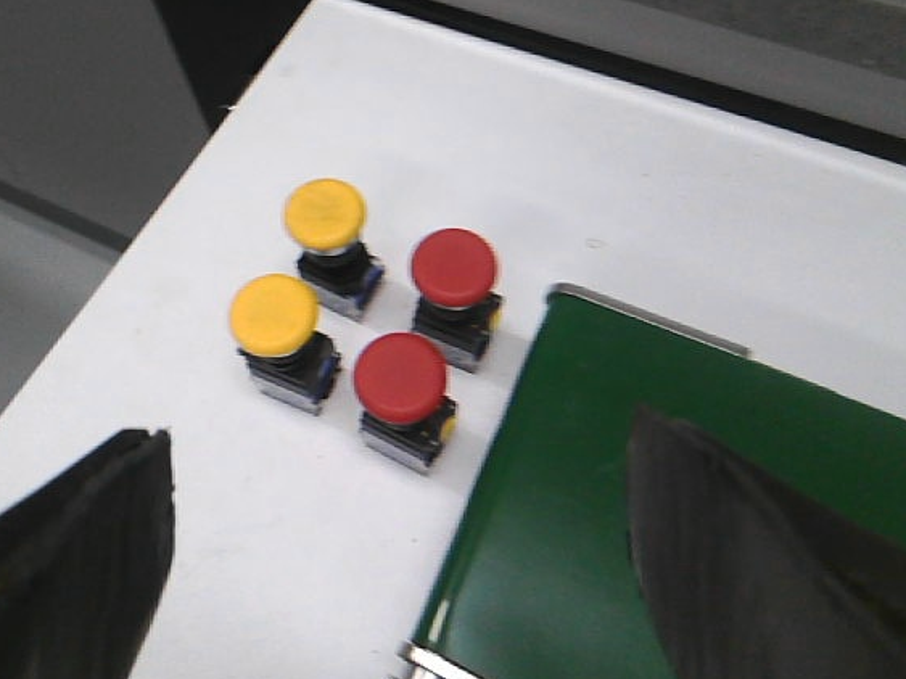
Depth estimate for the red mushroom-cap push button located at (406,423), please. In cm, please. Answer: 32.7
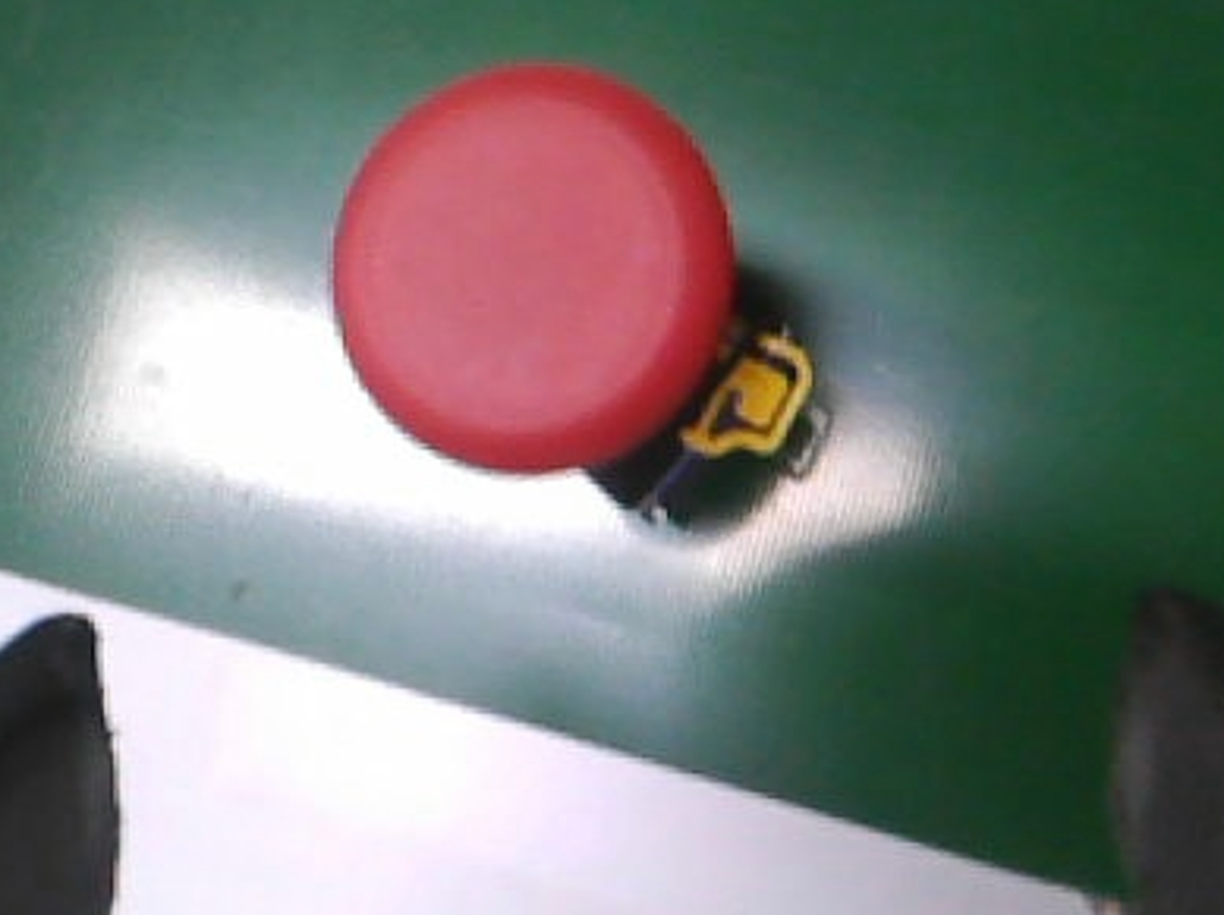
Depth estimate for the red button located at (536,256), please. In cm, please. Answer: 14.0
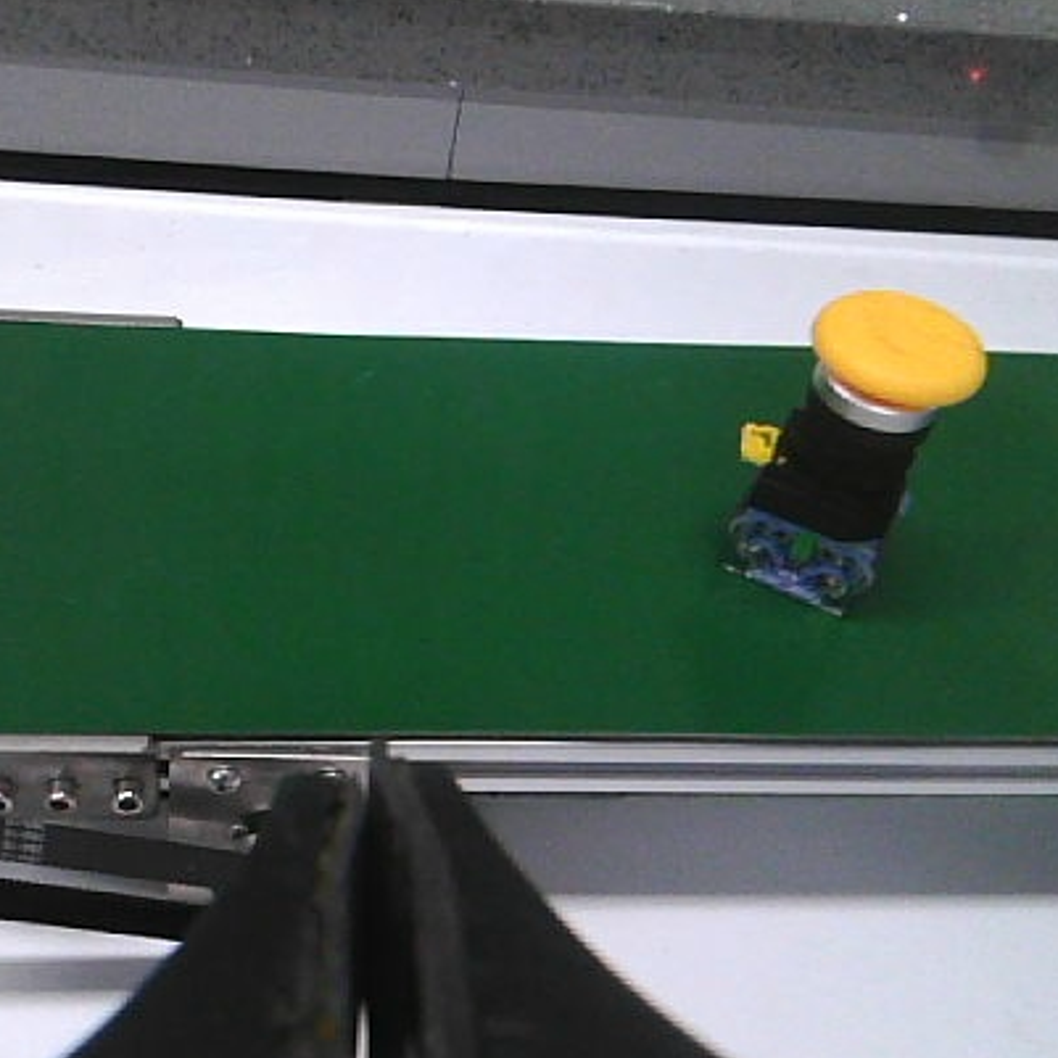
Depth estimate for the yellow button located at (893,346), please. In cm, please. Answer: 29.1
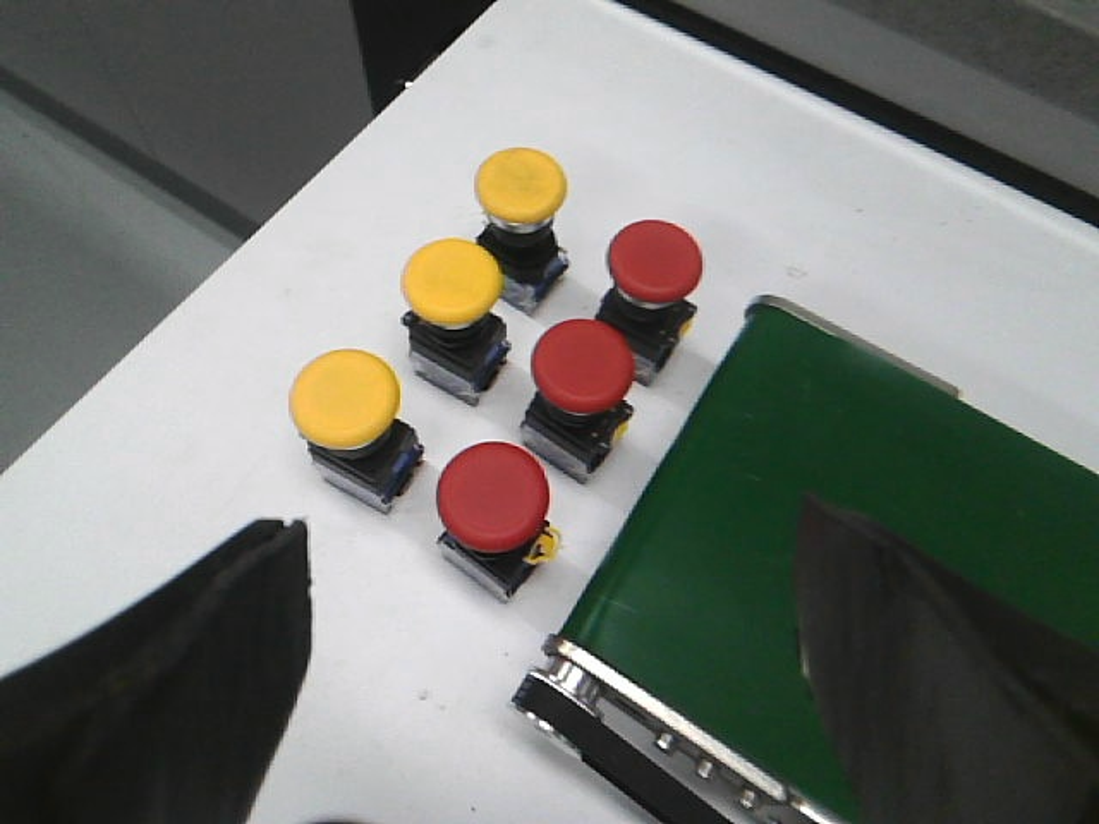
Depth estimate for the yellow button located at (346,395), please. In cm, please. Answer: 29.3
